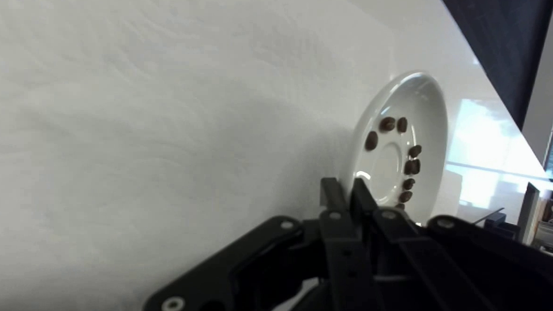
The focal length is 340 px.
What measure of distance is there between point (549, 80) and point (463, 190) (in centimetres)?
499.8

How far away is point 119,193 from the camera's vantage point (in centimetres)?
12.8

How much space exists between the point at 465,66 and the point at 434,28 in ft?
0.342

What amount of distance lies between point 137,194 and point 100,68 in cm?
4.7

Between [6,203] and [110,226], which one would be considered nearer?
[6,203]

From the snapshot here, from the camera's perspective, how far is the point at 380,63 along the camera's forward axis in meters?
0.246

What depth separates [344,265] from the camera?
0.092 m

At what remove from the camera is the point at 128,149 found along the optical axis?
0.127 metres

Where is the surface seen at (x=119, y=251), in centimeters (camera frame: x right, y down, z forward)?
(-6.0, 3.7, 13.2)

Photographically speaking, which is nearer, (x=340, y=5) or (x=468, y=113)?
(x=340, y=5)

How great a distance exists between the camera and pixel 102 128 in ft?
0.392

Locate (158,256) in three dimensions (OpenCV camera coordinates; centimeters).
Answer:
(-4.9, 4.2, 14.3)

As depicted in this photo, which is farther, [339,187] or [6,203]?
[339,187]

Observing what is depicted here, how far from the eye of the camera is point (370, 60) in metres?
0.236

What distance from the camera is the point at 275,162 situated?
0.182m

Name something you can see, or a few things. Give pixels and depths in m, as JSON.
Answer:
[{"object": "beans", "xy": [387, 124], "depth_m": 0.185}, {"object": "plate", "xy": [386, 166], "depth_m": 0.200}]

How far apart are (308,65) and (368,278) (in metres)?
0.132

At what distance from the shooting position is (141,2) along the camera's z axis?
0.122 m
